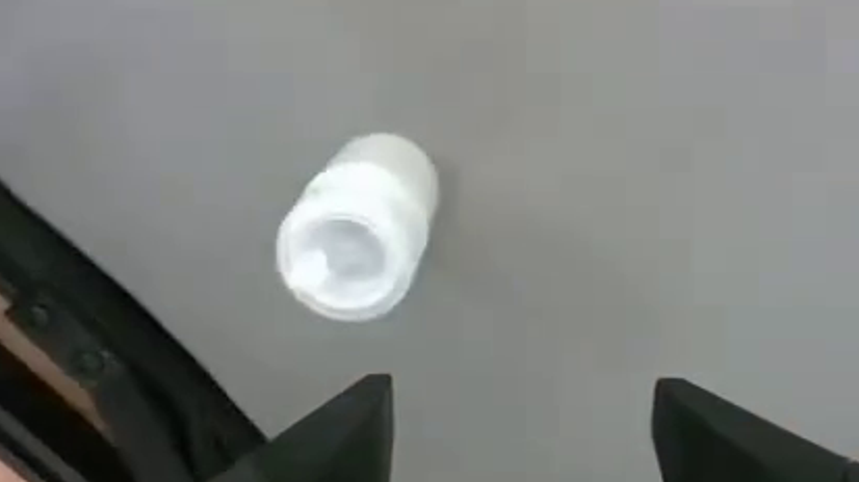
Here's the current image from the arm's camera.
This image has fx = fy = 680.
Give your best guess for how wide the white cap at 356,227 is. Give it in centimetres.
2.9
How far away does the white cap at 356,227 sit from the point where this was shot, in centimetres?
14.4
